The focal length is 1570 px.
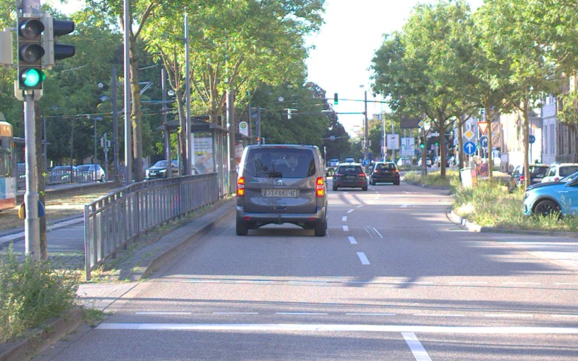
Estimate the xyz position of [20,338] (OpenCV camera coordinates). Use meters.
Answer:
(-2.04, 1.19, 11.98)

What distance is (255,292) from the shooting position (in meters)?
18.6

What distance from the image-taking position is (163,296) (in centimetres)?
1801

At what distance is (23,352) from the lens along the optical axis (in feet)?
37.8

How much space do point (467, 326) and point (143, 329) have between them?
3.07 m

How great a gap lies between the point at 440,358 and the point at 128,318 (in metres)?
4.21

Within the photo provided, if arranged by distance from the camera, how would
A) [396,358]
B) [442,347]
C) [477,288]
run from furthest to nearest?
[477,288], [442,347], [396,358]

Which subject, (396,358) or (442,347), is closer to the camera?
(396,358)

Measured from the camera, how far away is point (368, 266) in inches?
899

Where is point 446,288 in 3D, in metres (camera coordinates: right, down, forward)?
(1.94, 1.32, 19.26)

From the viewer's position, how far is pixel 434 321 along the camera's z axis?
50.4ft

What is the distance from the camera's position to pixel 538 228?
33.7m

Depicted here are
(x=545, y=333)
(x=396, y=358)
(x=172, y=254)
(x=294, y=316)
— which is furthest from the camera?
(x=172, y=254)

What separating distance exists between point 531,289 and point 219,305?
4.42 meters

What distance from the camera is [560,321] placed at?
15464 millimetres

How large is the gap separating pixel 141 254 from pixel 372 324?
29.5ft

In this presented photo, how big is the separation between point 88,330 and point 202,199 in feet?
75.4

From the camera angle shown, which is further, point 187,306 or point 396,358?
point 187,306

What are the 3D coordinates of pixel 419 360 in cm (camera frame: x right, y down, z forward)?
(103, 141, 1234)

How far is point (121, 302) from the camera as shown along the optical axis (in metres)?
17.3

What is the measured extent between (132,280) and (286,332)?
6.27 metres

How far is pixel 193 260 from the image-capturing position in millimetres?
24254

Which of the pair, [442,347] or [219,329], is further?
[219,329]
